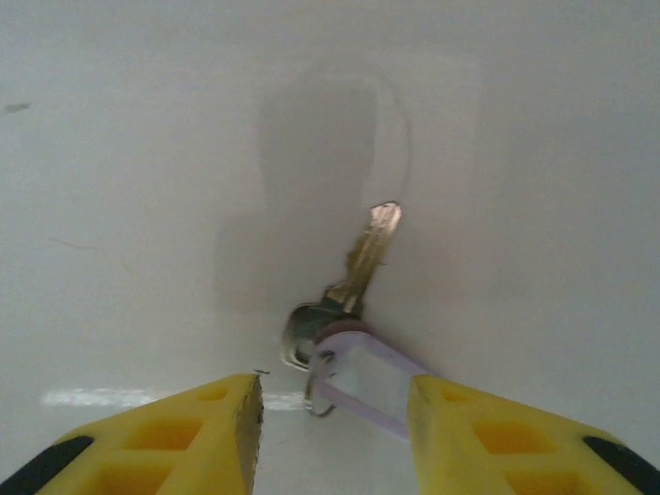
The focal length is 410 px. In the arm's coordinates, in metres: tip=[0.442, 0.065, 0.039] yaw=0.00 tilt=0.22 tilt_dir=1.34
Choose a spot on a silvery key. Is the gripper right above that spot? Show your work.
Silvery key: pixel (361, 268)
Where the gripper would land: (330, 356)
Error right in the picture ≈ 0.008 m
Error up in the picture ≈ 0.023 m
Picture right, in the arm's axes = (cos(yaw), sin(yaw)) = (cos(0.00), sin(0.00)) = (1.000, 0.000)
Picture up, in the arm's axes = (-sin(yaw), cos(yaw)) = (0.000, 1.000)
Move = error right × picture right + error up × picture up = 0.008 × (1.000, 0.000) + 0.023 × (0.000, 1.000) = (0.008, 0.023) m
Goal = tip + move = (0.442, 0.065) + (0.008, 0.023) = (0.450, 0.088) m
Length of the move = √(0.008² + 0.023²) = 0.024 m
Lined up (within 0.02 m)? 0.024 ≥ 0.02, so no
